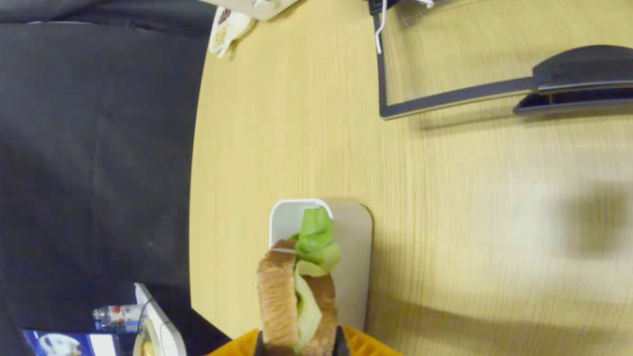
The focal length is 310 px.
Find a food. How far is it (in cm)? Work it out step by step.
Location: (300, 327)
Edge pixels: (262, 316), (336, 316)
Size in pixels = 336 − 262 = 74 px
Actual size ≈ 3.1 cm
Depth = focal length × actual size ÷ size in pixels = 310 × 3.1 ÷ 74 = 13.0 cm
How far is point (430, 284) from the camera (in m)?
0.179
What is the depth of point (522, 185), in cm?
13.6
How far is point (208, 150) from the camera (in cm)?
44.9
